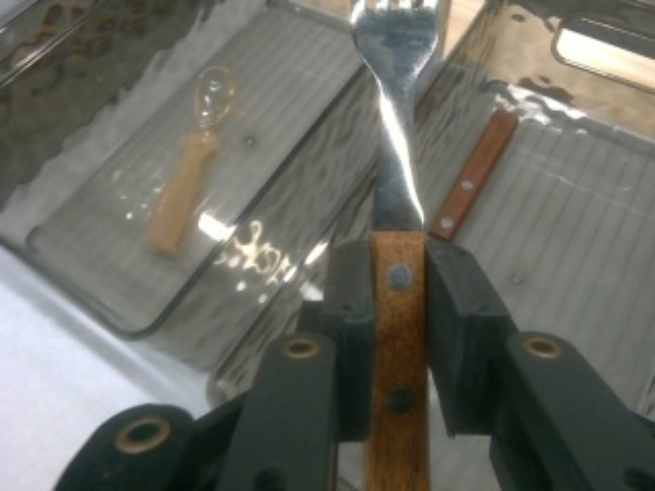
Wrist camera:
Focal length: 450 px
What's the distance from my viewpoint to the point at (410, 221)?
It's 94 mm away.
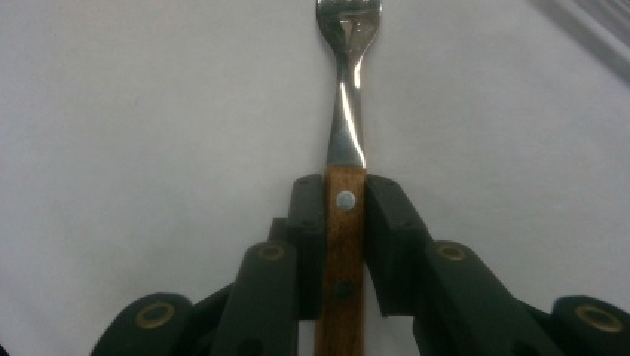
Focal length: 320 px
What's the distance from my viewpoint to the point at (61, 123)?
It's 119 mm away.
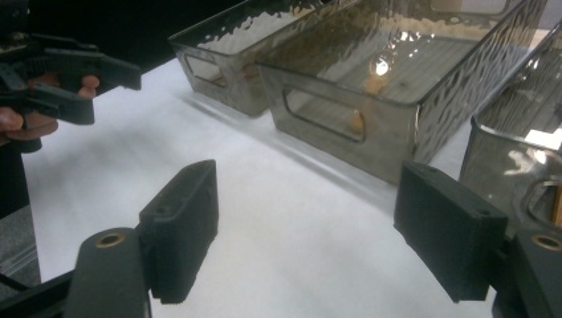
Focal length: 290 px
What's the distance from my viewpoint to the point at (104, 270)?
It's 53 mm away.
